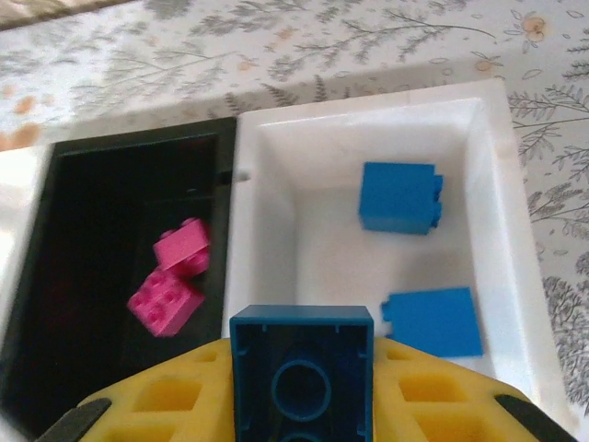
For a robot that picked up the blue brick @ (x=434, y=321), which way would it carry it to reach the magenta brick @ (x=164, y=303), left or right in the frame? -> left
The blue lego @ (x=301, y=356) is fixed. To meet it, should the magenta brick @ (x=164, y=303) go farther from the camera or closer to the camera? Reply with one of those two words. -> closer
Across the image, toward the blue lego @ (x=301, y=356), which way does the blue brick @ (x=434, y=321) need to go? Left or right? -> left
